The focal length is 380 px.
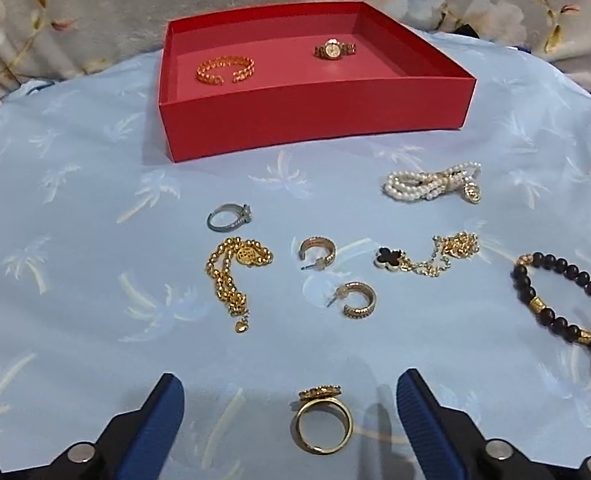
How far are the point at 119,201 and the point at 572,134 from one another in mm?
452

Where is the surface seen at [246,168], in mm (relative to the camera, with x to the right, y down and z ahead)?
(-32, -48, 248)

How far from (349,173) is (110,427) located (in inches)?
8.03

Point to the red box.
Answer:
[318, 117]

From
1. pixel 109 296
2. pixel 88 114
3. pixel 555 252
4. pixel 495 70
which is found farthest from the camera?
pixel 495 70

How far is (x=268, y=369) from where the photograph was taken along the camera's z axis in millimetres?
138

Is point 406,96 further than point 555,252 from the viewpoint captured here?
Yes

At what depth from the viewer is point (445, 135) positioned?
0.287 meters

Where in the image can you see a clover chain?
[389,259]

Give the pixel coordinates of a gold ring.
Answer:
(321, 426)

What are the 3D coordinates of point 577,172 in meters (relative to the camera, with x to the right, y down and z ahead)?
(0.251, -0.067, 0.264)

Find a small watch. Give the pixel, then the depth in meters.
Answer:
[334,51], 0.377 meters

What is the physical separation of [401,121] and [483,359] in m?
0.198

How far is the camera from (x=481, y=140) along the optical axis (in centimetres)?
28.5

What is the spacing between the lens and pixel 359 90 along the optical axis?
0.248 metres

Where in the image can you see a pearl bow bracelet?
(433, 181)

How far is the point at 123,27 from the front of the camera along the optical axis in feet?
1.409

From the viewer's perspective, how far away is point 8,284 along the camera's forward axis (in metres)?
0.169

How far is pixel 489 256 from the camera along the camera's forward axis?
18.6 centimetres

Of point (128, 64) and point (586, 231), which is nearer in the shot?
point (586, 231)

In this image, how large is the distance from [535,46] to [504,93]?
0.296 meters

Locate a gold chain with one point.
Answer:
[227, 269]

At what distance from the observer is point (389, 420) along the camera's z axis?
0.121 metres
